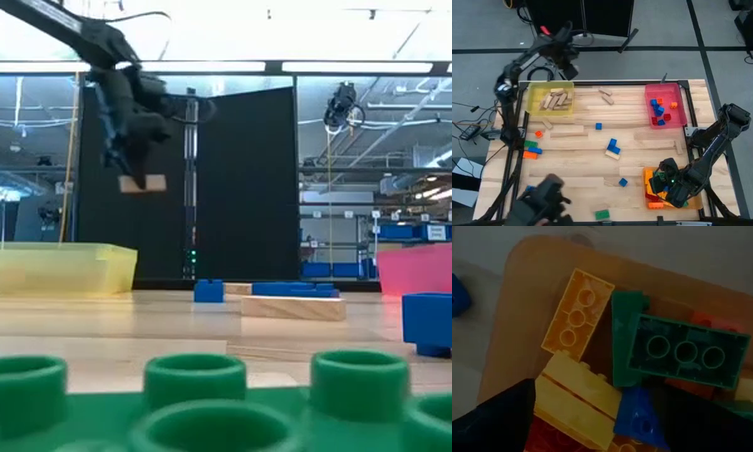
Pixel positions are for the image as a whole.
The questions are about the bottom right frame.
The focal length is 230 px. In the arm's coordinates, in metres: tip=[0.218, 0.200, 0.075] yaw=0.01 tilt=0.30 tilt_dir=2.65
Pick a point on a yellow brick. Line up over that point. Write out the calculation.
Yellow brick: pixel (576, 399)
Spot straight below the gripper: (609, 359)
Offset right in the picture ≈ -0.020 m
Offset up in the picture ≈ -0.027 m
Picture right, in the arm's axes = (cos(yaw), sin(yaw)) = (cos(0.01), sin(0.01)) = (1.000, 0.010)
Picture up, in the arm's axes = (-sin(yaw), cos(yaw)) = (-0.010, 1.000)
Move = offset right × picture right + offset up × picture up = -0.020 × (1.000, 0.010) + (-0.027) × (-0.010, 1.000) = (-0.020, -0.027) m
Goal = tip + move = (0.218, 0.200) + (-0.020, -0.027) = (0.198, 0.173) m
Distance to move = √((-0.020)² + (-0.027)²) = 0.034 m
Lined up already (within 0.02 m)? 0.034 ≥ 0.02, so no
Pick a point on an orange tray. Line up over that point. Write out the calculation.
Orange tray: pixel (523, 303)
Spot straight below the gripper: (609, 359)
Offset right in the picture ≈ -0.081 m
Offset up in the picture ≈ 0.035 m
Picture right, in the arm's axes = (cos(yaw), sin(yaw)) = (cos(0.01), sin(0.01)) = (1.000, 0.010)
Picture up, in the arm's axes = (-sin(yaw), cos(yaw)) = (-0.010, 1.000)
Move = offset right × picture right + offset up × picture up = -0.081 × (1.000, 0.010) + 0.035 × (-0.010, 1.000) = (-0.081, 0.034) m
Goal = tip + move = (0.218, 0.200) + (-0.081, 0.034) = (0.137, 0.234) m
Distance to move = √((-0.081)² + 0.034²) = 0.088 m
Lined up already (within 0.02 m)? 0.088 ≥ 0.02, so no
